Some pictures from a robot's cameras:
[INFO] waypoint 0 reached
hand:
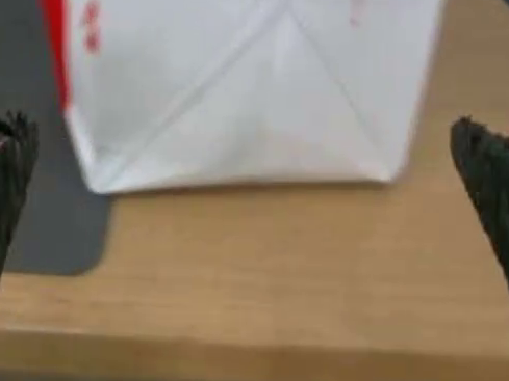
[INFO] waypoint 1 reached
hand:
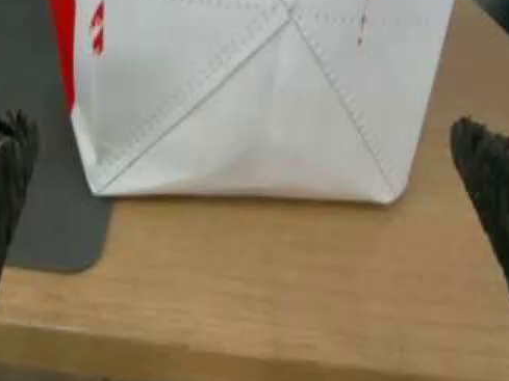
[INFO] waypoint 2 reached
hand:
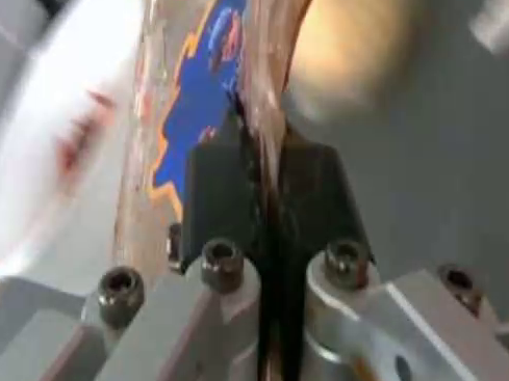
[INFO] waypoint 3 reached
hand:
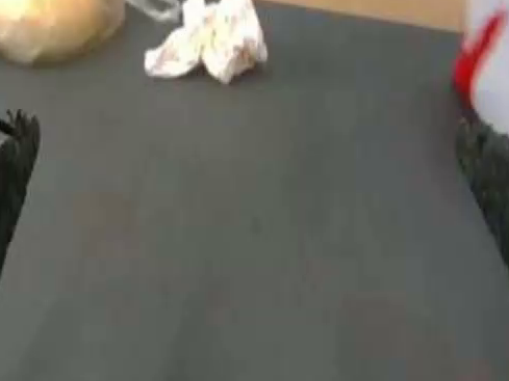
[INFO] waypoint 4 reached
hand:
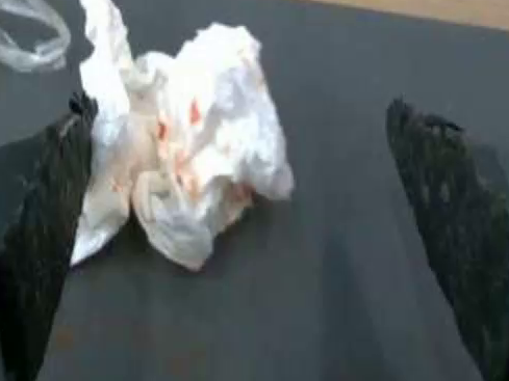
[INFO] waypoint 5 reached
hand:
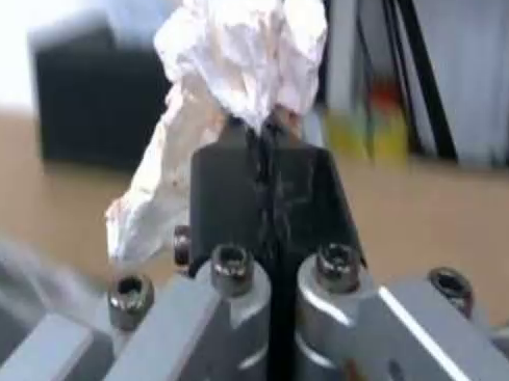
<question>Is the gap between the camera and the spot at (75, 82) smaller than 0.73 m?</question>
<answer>Yes</answer>
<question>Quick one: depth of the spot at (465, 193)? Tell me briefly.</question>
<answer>Maybe 0.463 m.</answer>
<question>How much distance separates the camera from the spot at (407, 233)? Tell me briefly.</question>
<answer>About 0.402 m from the camera.</answer>
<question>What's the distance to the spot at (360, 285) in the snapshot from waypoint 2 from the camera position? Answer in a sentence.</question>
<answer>Its depth is about 0.093 m.</answer>
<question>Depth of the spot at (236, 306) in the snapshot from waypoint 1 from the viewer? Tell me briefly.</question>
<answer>Maybe 0.261 m.</answer>
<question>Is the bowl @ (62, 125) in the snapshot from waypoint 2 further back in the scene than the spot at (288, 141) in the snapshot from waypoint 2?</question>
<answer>Yes</answer>
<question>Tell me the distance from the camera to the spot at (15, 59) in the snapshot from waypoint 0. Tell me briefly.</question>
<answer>0.390 m or so.</answer>
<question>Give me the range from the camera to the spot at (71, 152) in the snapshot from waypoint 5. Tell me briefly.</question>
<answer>Around 0.477 m.</answer>
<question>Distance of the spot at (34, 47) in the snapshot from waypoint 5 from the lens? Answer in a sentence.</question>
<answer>The spot at (34, 47) in the snapshot from waypoint 5 sits about 0.459 m away.</answer>
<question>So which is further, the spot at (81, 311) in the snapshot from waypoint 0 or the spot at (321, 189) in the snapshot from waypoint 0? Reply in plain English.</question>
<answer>Looks like the spot at (321, 189) in the snapshot from waypoint 0.</answer>
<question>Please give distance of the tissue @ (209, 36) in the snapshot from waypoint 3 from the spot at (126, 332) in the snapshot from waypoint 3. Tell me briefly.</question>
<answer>Looks like 0.163 m.</answer>
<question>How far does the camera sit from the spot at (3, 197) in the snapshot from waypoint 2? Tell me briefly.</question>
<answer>About 0.466 m.</answer>
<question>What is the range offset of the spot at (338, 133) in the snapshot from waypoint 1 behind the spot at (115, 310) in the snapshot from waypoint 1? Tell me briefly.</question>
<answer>by 0.056 m</answer>
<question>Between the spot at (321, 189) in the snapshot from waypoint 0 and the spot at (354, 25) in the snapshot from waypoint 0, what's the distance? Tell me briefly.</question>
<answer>roughly 0.082 m</answer>
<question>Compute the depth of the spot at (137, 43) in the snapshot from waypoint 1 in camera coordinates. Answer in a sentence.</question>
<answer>The spot at (137, 43) in the snapshot from waypoint 1 sits about 0.266 m away.</answer>
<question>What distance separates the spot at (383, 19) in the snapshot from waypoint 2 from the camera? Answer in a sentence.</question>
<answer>Its depth is about 0.303 m.</answer>
